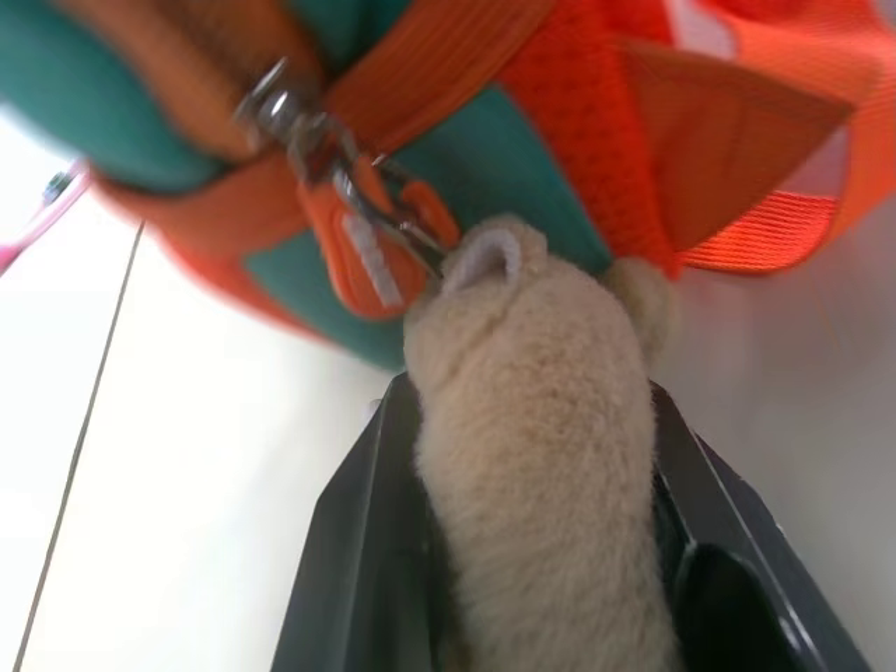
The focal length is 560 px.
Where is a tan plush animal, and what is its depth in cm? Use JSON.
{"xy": [539, 462], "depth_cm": 5.4}
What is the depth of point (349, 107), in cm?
6.4
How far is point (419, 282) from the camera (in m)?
0.074
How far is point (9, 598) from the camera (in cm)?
15.6
